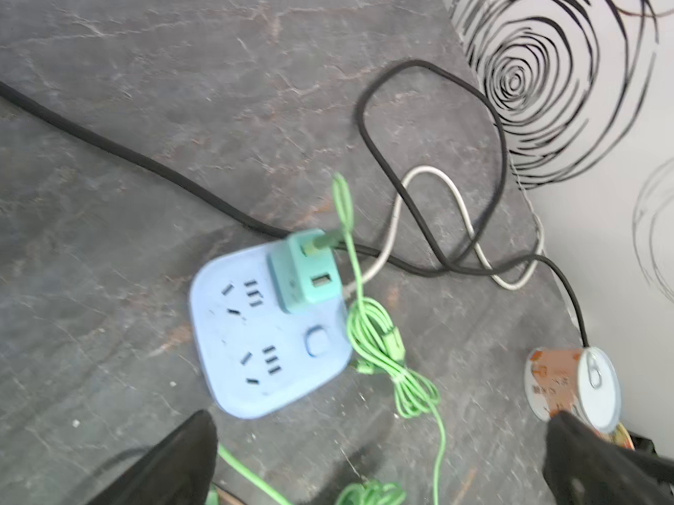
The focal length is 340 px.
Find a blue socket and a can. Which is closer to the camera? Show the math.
Blue socket: pixel (256, 363), depth ≈ 21.6 cm
Can: pixel (571, 390), depth ≈ 33.8 cm
Depths: 21.6 < 33.8
Closer to the camera: blue socket
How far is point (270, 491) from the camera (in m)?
0.224
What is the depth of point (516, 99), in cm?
50.4
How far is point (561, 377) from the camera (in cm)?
34.9
